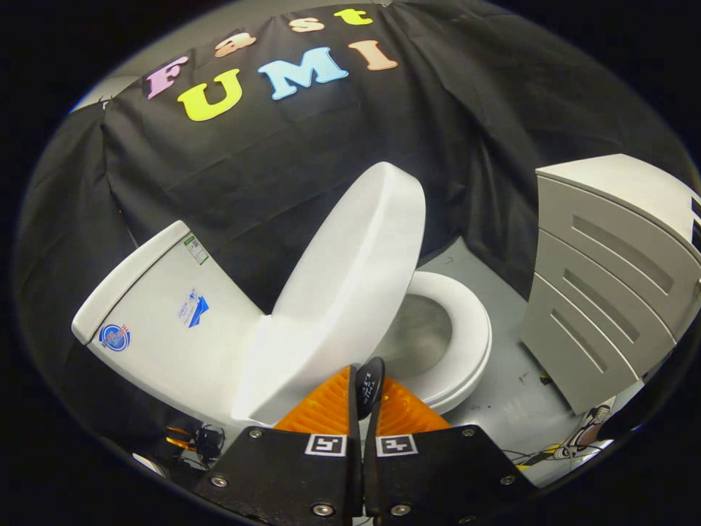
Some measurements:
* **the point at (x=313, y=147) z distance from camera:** 86.5 centimeters
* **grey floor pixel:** (x=513, y=394)
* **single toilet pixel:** (x=185, y=321)
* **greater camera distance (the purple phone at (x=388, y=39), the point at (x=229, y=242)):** Purple phone not found
